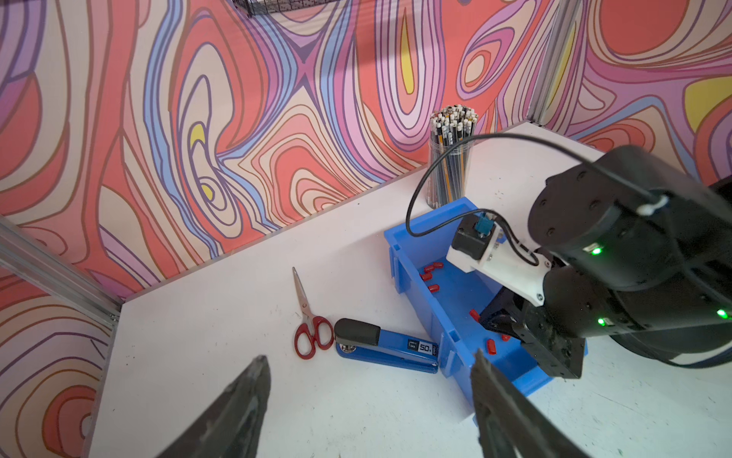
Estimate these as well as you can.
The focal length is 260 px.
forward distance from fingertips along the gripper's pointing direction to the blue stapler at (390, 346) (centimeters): 17.6
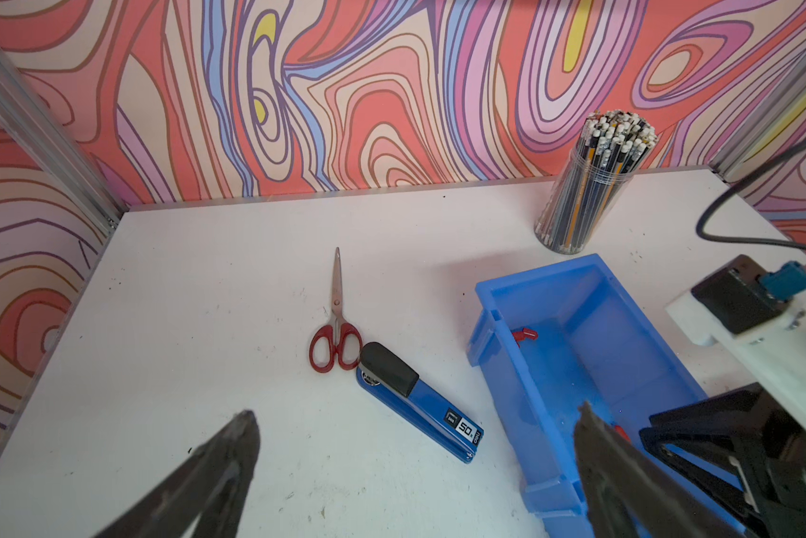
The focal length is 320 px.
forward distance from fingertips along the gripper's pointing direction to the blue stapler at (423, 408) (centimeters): 15.2
